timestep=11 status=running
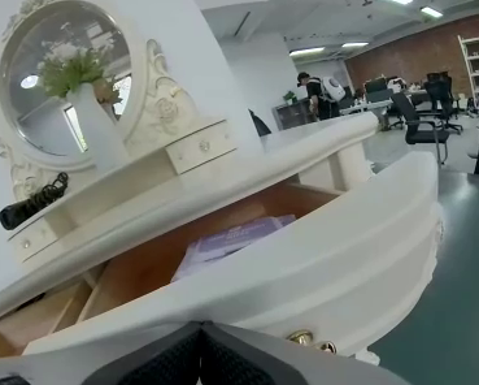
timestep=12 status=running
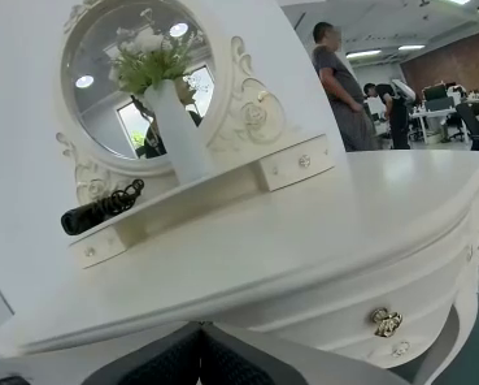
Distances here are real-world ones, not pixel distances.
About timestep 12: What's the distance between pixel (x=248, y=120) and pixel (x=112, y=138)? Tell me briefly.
The distance separating pixel (x=248, y=120) and pixel (x=112, y=138) is roughly 39.2 cm.
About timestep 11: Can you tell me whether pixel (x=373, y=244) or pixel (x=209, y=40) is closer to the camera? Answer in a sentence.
Between pixel (x=373, y=244) and pixel (x=209, y=40), the one more in the foreground is pixel (x=373, y=244).
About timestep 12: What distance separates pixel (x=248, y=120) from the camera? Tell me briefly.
In camera coordinates, pixel (x=248, y=120) has a depth of 52.2 cm.
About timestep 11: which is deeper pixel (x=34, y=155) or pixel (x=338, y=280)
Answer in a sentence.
Measured from the camera, the farther of pixel (x=34, y=155) and pixel (x=338, y=280) is pixel (x=34, y=155).
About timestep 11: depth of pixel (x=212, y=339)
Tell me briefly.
The distance from the camera to pixel (x=212, y=339) is 8.1 cm.
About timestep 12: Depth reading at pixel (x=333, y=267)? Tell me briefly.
From the lens, pixel (x=333, y=267) is about 14.9 cm away.
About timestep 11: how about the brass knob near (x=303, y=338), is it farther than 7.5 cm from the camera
yes
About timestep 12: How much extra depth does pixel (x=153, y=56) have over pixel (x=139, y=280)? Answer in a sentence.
The front-to-back separation from pixel (x=139, y=280) back to pixel (x=153, y=56) is 12.2 cm.
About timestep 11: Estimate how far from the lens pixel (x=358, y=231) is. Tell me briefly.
The distance from the camera to pixel (x=358, y=231) is 11.9 cm.
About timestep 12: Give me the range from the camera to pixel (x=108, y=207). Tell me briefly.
The depth of pixel (x=108, y=207) is 42.7 cm.
